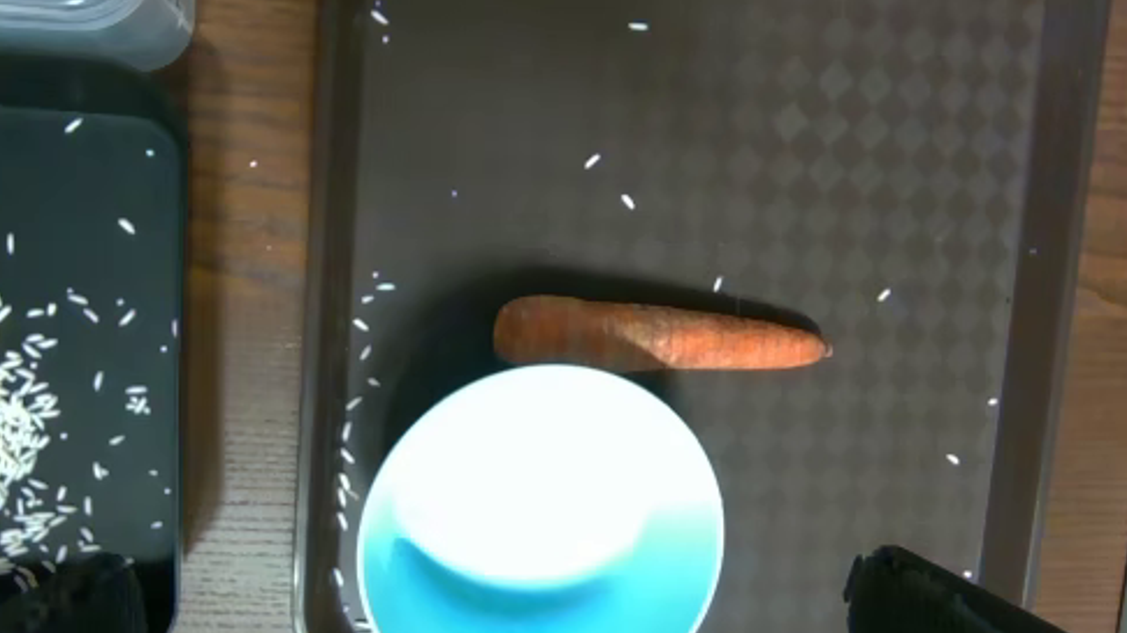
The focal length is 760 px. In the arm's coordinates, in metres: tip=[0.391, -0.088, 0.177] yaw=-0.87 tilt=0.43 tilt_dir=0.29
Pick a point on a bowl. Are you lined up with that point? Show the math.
Bowl: at (539, 546)
Going straight down, the gripper lands at: (394, 386)
Gap right in the picture ≈ 0.054 m
Gap up in the picture ≈ -0.061 m
Picture right, in the arm's axes = (cos(yaw), sin(yaw)) = (cos(-0.87), sin(-0.87)) = (0.645, -0.764)
Picture up, in the arm's axes = (-sin(yaw), cos(yaw)) = (0.764, 0.645)
Move = gap right × picture right + gap up × picture up = 0.054 × (0.645, -0.764) + (-0.061) × (0.764, 0.645) = (-0.012, -0.081) m
New position = tip + move = (0.391, -0.088) + (-0.012, -0.081) = (0.379, -0.169) m
Distance to move = √((-0.012)² + (-0.081)²) = 0.082 m
Lined up (within 0.02 m)? 0.082 ≥ 0.02, so no
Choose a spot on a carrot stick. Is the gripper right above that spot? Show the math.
Carrot stick: at (555, 328)
Going straight down, the gripper lands at: (394, 386)
Gap right in the picture ≈ 0.057 m
Gap up in the picture ≈ 0.021 m
Picture right, in the arm's axes = (cos(yaw), sin(yaw)) = (cos(-0.87), sin(-0.87)) = (0.645, -0.764)
Picture up, in the arm's axes = (-sin(yaw), cos(yaw)) = (0.764, 0.645)
Move = gap right × picture right + gap up × picture up = 0.057 × (0.645, -0.764) + 0.021 × (0.764, 0.645) = (0.053, -0.030) m
New position = tip + move = (0.391, -0.088) + (0.053, -0.030) = (0.444, -0.118) m
Distance to move = √(0.053² + (-0.030)²) = 0.061 m
Lined up (within 0.02 m)? 0.061 ≥ 0.02, so no
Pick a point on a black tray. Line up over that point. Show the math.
Black tray: at (833, 117)
Going straight down, the gripper lands at: (394, 386)
Gap right in the picture ≈ 0.169 m
Gap up in the picture ≈ 0.104 m
Picture right, in the arm's axes = (cos(yaw), sin(yaw)) = (cos(-0.87), sin(-0.87)) = (0.645, -0.764)
Picture up, in the arm's axes = (-sin(yaw), cos(yaw)) = (0.764, 0.645)
Move = gap right × picture right + gap up × picture up = 0.169 × (0.645, -0.764) + 0.104 × (0.764, 0.645) = (0.188, -0.062) m
New position = tip + move = (0.391, -0.088) + (0.188, -0.062) = (0.579, -0.150) m
Distance to move = √(0.188² + (-0.062)²) = 0.198 m
Lined up to begin with (within 0.02 m)? 0.198 ≥ 0.02, so no
